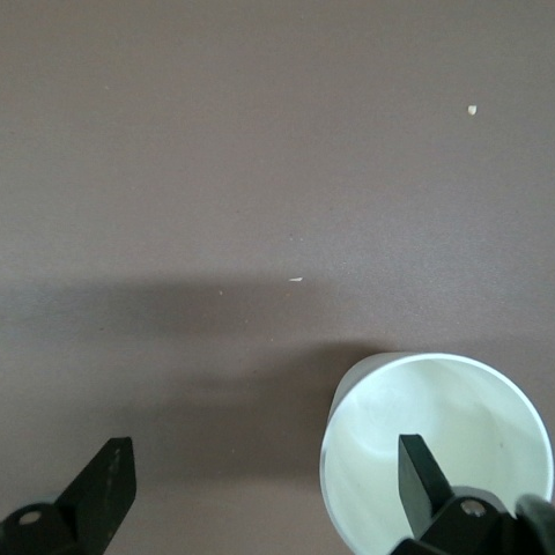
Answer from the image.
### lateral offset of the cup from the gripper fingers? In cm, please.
9.6 cm to the right.

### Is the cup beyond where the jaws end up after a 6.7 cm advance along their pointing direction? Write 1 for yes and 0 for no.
0

